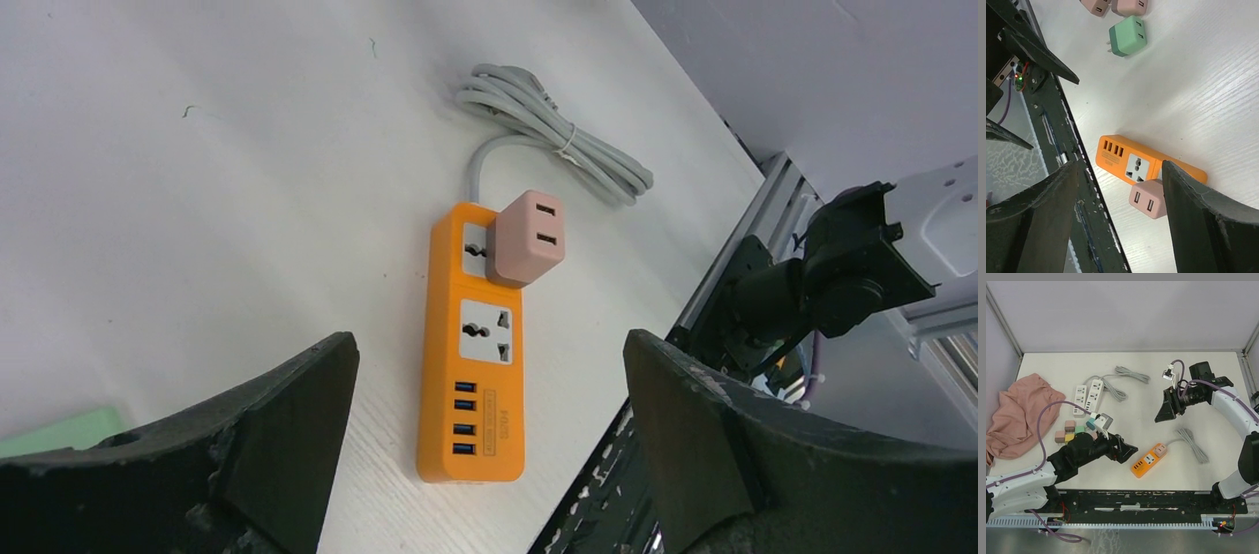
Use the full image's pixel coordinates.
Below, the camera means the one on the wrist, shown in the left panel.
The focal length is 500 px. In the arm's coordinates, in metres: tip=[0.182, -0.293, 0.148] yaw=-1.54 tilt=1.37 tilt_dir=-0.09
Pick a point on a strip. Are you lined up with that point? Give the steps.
Strip: at (472, 346)
Going straight down, the gripper lands at: (362, 417)
Error right in the picture ≈ 0.048 m
Error up in the picture ≈ 0.037 m
Picture right, in the arm's axes = (cos(yaw), sin(yaw)) = (cos(-1.54), sin(-1.54)) = (0.031, -1.000)
Picture up, in the arm's axes = (-sin(yaw), cos(yaw)) = (1.000, 0.031)
Move = error right × picture right + error up × picture up = 0.048 × (0.031, -1.000) + 0.037 × (1.000, 0.031) = (0.038, -0.047) m
New position = tip + move = (0.182, -0.293) + (0.038, -0.047) = (0.220, -0.340) m
Distance to move = √(0.038² + (-0.047)²) = 0.060 m
Lined up (within 0.02 m)? 0.060 ≥ 0.02, so no
